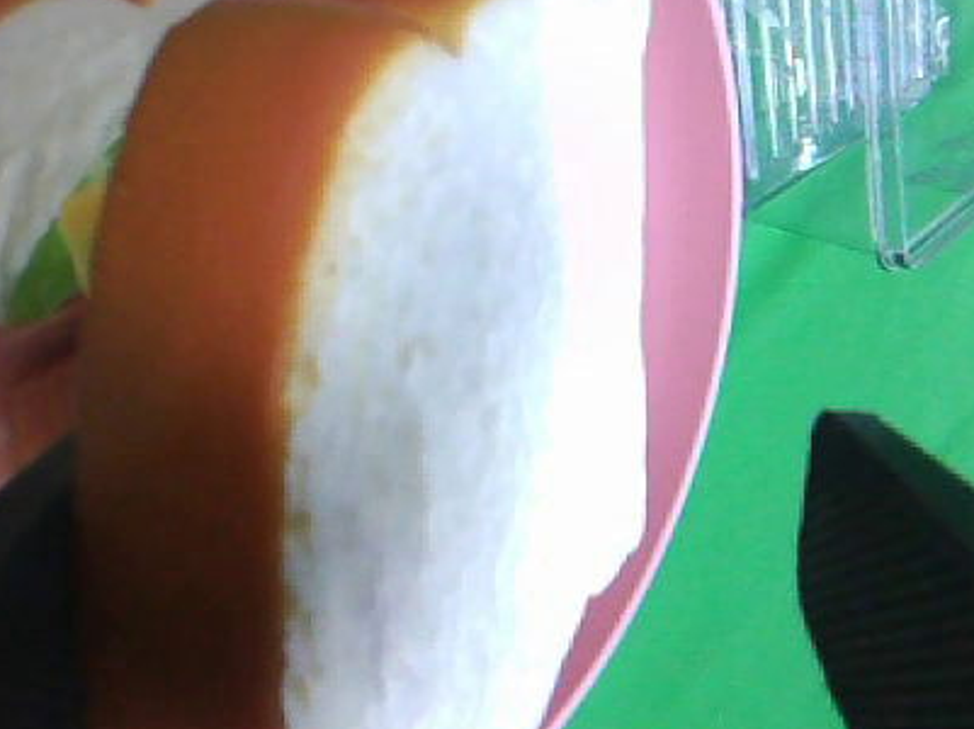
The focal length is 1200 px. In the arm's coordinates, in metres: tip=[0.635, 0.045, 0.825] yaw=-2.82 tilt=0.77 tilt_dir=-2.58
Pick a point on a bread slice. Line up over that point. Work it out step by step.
Bread slice: at (360, 470)
Spot straight below the gripper: (470, 502)
Gap right in the picture ≈ -0.019 m
Gap up in the picture ≈ 0.012 m
Picture right, in the arm's axes = (cos(yaw), sin(yaw)) = (cos(-2.82), sin(-2.82)) = (-0.949, -0.316)
Picture up, in the arm's axes = (-sin(yaw), cos(yaw)) = (0.316, -0.949)
Move = gap right · picture right + gap up · picture up = -0.019 · (-0.949, -0.316) + 0.012 · (0.316, -0.949) = (0.022, -0.005) m
Goal = tip + move = (0.635, 0.045) + (0.022, -0.005) = (0.657, 0.040) m
Distance to move = √(0.022² + (-0.005)²) = 0.023 m
Lined up before moving (within 0.02 m)? 0.023 ≥ 0.02, so no
